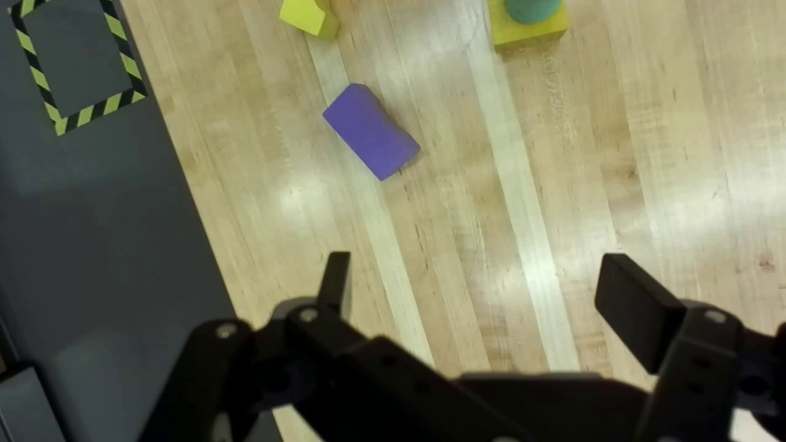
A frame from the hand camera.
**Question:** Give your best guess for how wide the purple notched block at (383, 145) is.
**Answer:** 4 centimetres

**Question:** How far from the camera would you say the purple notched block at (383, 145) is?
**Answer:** 37 centimetres

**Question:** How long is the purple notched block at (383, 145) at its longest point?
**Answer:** 8 centimetres

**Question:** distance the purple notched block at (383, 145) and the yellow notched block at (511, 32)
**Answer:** 13 centimetres

